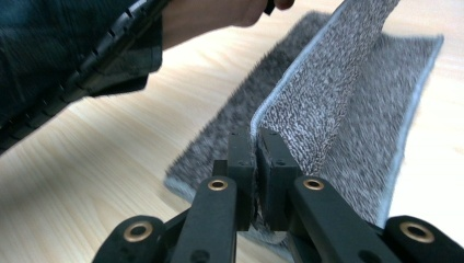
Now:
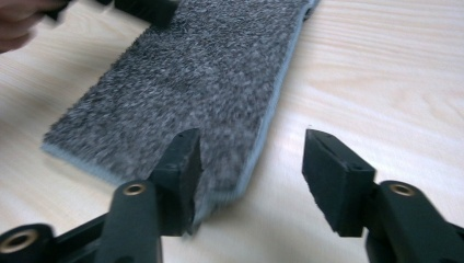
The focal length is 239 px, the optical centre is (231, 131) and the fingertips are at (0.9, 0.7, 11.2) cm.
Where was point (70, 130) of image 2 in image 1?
[196, 167]
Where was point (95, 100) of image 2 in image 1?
[217, 135]
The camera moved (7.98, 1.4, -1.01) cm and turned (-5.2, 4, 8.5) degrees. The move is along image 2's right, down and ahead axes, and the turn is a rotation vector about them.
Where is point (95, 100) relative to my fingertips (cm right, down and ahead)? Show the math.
Match in image 1: (217, 135)
Lens distortion: small
Corrected for the turn = (217, 135) rotated by (5.2, -4, -8.5) degrees = (199, 117)
Disparity in x = 199 - 95 = 104 px
Pixels from centre = 199 - 231 = -32 px
Depth = (focal length · move right - pixels from centre · move ahead) / disparity = (239 · 7.98 - (-32) · (-1.01)) / 104 = (1907.22 - 32.32) / 104 = 1874.9 / 104 = 18.0 cm
Right of the camera = (x - centre x) · depth / focal length = (95 - 231) · 18.0 / 239 = -10.2 cm
Down from the camera = (y - centre y) · depth / focal length = (100 - 131) · 18.0 / 239 = -2.3 cm
Offset = (right, down, depth) - fingertips = (-10.2, -2.3, 18.0) - (0.9, 0.7, 11.2) = (-11.1, -3.0, 6.8) cm
Between the fingers? no
